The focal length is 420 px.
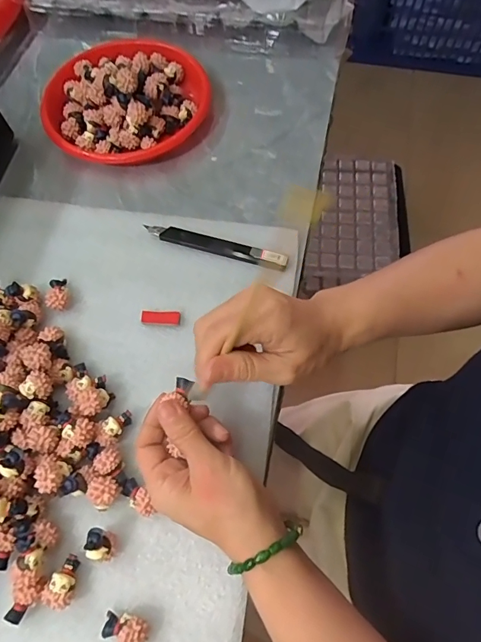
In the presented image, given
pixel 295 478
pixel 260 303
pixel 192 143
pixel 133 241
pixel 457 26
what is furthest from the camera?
pixel 457 26

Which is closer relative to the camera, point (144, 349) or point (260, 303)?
point (260, 303)

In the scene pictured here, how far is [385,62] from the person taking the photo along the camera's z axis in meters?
1.70

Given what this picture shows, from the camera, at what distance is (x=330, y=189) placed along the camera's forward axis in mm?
1247

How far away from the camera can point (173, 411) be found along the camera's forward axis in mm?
283

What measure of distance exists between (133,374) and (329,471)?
22.8 centimetres

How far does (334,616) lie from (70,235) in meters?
0.38

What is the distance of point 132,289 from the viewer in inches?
15.35

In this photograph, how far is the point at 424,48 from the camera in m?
1.62

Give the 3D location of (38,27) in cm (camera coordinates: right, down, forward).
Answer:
(-26.3, -38.1, 55.3)

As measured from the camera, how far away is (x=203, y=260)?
398 millimetres

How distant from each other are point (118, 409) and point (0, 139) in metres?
0.34

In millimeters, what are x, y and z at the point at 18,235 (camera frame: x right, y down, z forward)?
(-219, -85, 420)

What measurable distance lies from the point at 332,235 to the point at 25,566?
42.07 inches

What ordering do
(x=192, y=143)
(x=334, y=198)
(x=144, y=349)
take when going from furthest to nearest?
(x=334, y=198) > (x=192, y=143) > (x=144, y=349)

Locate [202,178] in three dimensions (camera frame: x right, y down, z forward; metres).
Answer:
(-0.040, -0.149, 0.446)

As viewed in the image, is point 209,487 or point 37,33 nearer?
point 209,487

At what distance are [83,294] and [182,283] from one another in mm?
92

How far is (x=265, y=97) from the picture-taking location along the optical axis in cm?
49.4

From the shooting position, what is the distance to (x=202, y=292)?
0.39m

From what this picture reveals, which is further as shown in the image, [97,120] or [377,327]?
[97,120]

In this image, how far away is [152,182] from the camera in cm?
44.4

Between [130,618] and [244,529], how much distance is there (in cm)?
10.2
